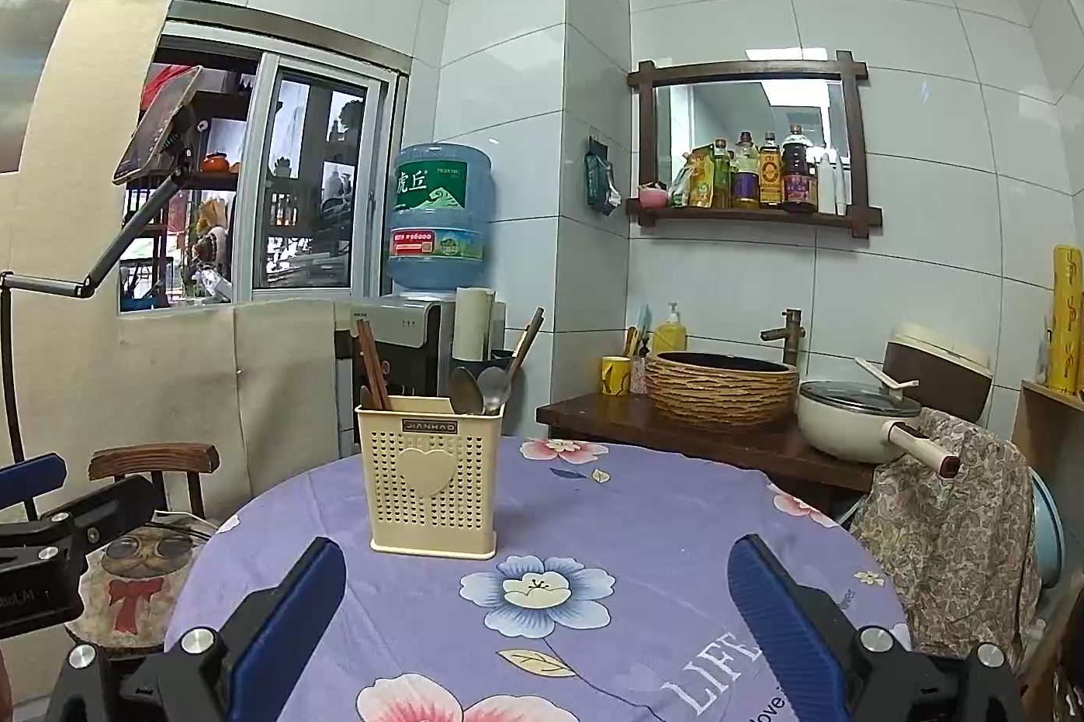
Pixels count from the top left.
Estimate the utensil holder's real width, not how big it looks in the image. Answer in mm. Leave out the unit.
Answer: 131
Please compute the straight-line distance between the utensil holder located at (431, 478) and the woven basin located at (722, 389). Answer in mm. Leave out the unit.
Answer: 701
closest to cam between the utensil holder and the pan?
Answer: utensil holder
Please give distance of the pan located at (858, 420) from the table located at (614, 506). Answer in mm. Leave out the unit.
Answer: 518
